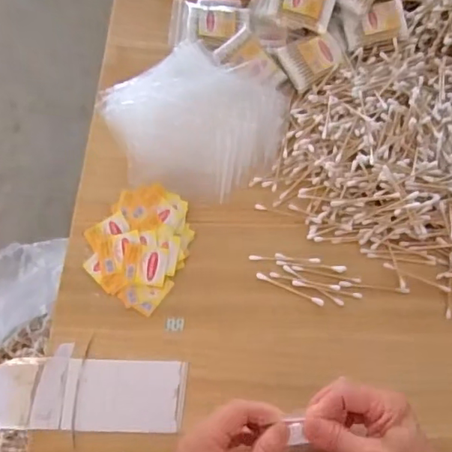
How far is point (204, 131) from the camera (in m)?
0.559
